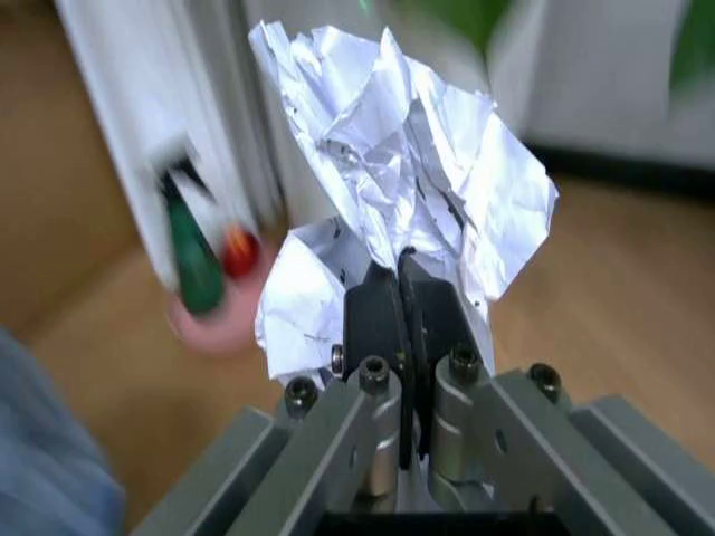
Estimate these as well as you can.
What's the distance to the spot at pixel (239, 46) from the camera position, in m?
0.645m
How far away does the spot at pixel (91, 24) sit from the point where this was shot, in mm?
516mm
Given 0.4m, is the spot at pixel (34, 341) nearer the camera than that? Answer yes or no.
No
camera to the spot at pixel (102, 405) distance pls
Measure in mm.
562mm
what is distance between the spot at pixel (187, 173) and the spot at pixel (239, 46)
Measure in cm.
22.3cm
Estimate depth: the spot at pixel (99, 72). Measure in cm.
54.0cm
